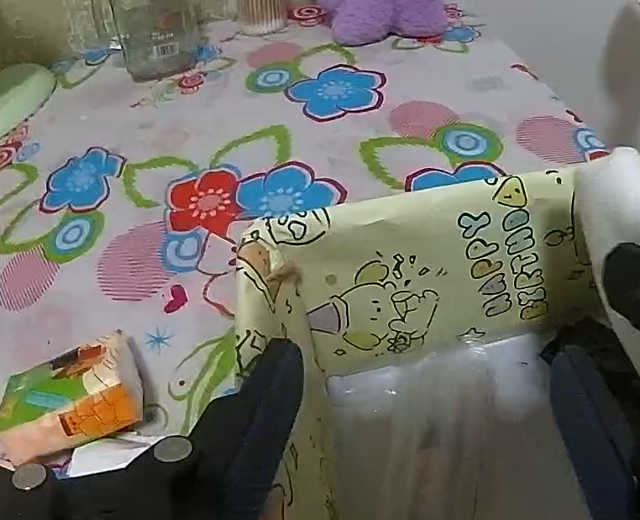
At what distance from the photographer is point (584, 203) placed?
135mm

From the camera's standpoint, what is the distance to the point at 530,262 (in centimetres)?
18.0

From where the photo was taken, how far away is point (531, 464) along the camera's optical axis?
0.18 meters

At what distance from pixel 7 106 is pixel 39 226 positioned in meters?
0.22

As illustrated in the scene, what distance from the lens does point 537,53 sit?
0.66 m

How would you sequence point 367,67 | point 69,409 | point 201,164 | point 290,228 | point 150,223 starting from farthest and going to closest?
point 367,67
point 201,164
point 150,223
point 69,409
point 290,228

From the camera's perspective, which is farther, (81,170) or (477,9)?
(477,9)

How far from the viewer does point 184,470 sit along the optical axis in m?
0.07

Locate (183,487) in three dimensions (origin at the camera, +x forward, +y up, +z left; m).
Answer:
(0.071, -0.034, 0.022)

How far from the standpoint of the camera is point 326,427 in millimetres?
186

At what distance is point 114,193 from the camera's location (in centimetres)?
35.1

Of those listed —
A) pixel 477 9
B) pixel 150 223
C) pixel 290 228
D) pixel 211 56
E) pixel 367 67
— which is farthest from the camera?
pixel 477 9

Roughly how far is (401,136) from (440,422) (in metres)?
0.22

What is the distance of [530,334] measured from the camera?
208mm

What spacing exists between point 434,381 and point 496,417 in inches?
1.16

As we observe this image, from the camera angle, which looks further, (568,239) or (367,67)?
(367,67)

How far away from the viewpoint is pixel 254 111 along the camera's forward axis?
40.3 cm

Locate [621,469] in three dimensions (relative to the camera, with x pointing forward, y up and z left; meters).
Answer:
(0.060, -0.031, -0.041)

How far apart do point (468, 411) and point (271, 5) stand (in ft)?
1.51

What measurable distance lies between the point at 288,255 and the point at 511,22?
0.62 m

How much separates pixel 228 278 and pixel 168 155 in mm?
143

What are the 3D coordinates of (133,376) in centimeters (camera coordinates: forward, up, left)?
(21.8, -5.2, 8.5)

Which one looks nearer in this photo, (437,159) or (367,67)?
(437,159)
